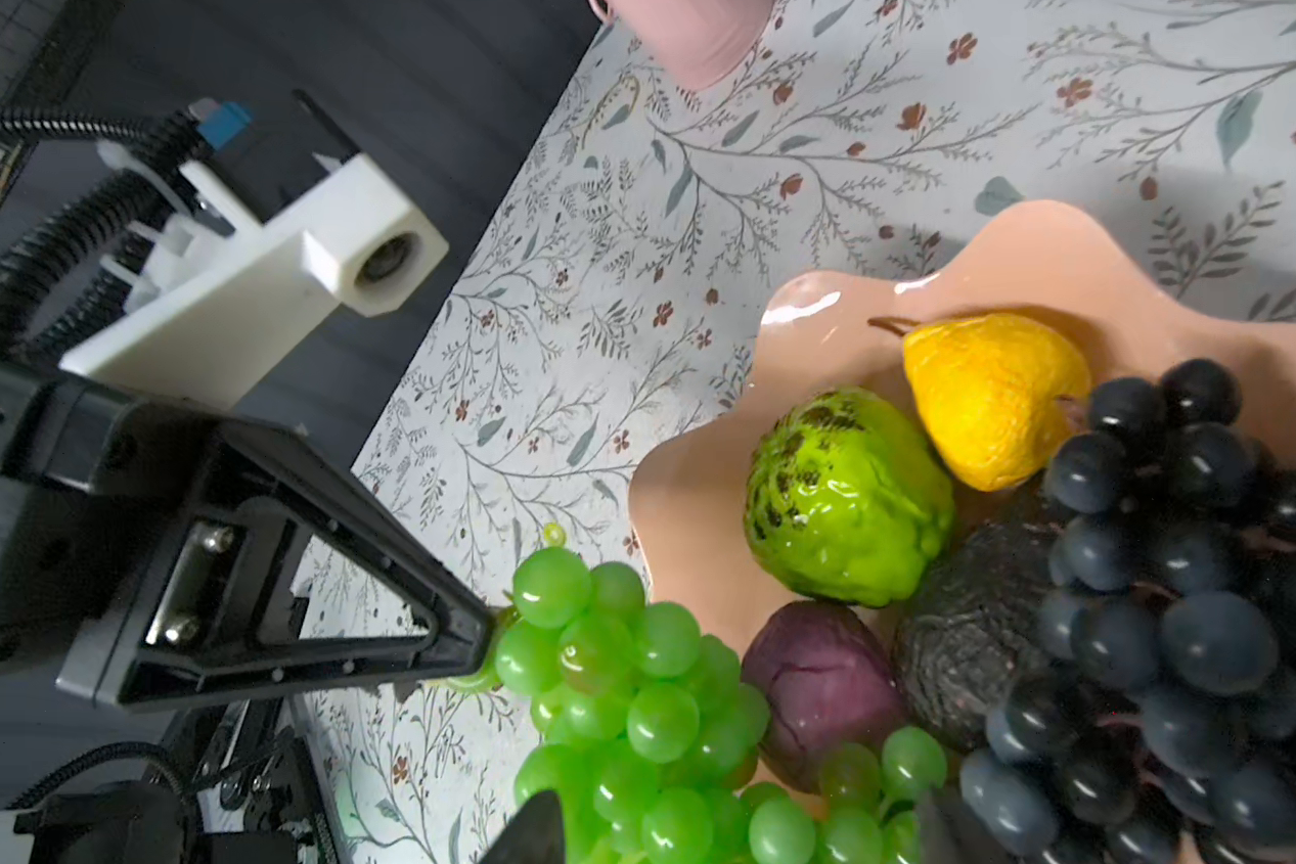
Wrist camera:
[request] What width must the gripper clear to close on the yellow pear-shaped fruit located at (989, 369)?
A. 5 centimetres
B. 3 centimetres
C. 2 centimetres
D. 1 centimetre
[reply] A
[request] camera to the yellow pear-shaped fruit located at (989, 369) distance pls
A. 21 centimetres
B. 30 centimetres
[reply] A
